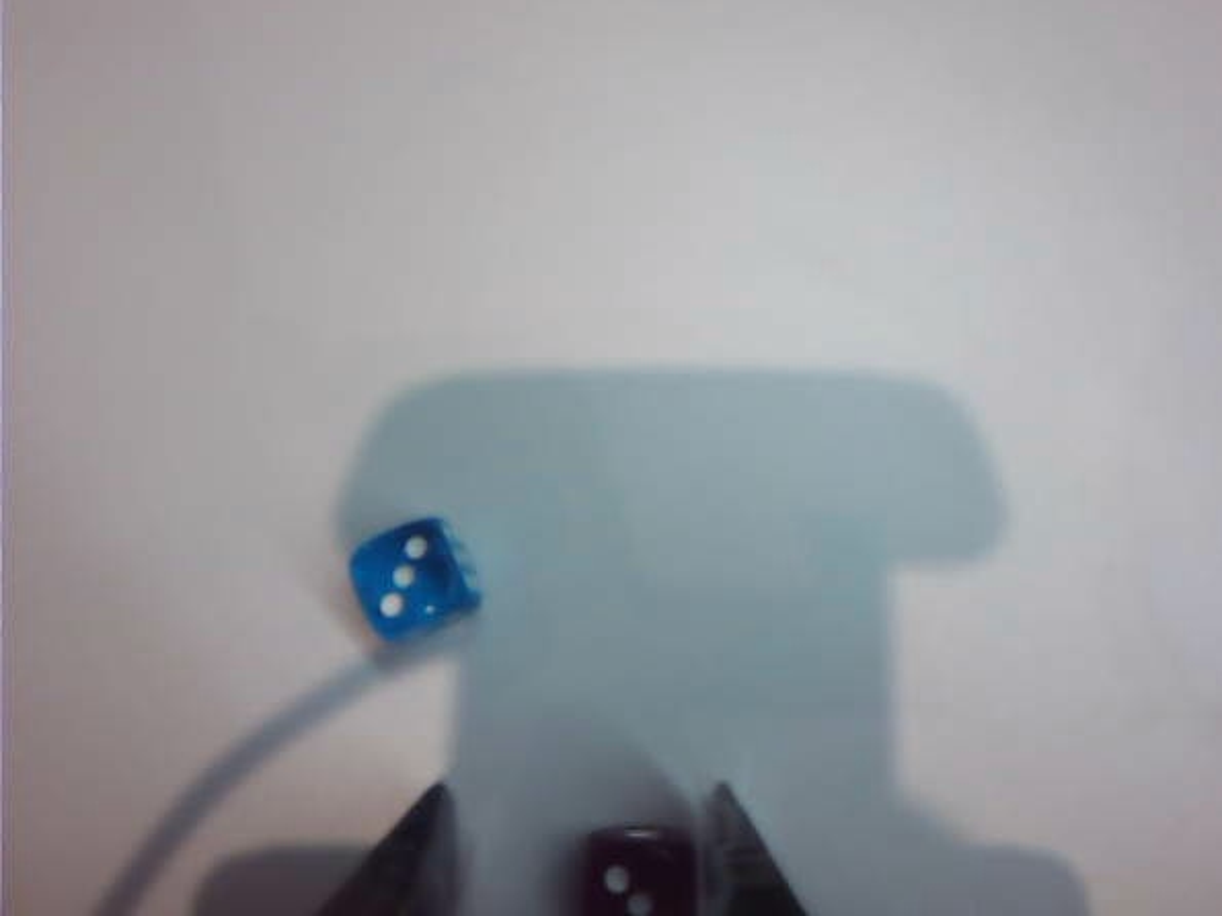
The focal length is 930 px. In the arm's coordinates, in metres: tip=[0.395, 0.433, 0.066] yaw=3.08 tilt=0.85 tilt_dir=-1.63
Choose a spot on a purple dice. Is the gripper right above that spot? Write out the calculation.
Purple dice: at (631, 869)
Where the gripper would land: (596, 772)
Offset right in the image ≈ 0.006 m
Offset up in the image ≈ -0.010 m
Image right, in the arm's axes = (cos(yaw), sin(yaw)) = (cos(3.08), sin(3.08)) = (-0.998, 0.062)
Image up, in the arm's axes = (-sin(yaw), cos(yaw)) = (-0.062, -0.998)
Move = offset right × image right + offset up × image up = 0.006 × (-0.998, 0.062) + (-0.010) × (-0.062, -0.998) = (-0.005, 0.010) m
Goal = tip + move = (0.395, 0.433) + (-0.005, 0.010) = (0.390, 0.443) m
Distance to move = √((-0.005)² + 0.010²) = 0.011 m
Lined up (within 0.02 m)? 0.011 < 0.02, so yes
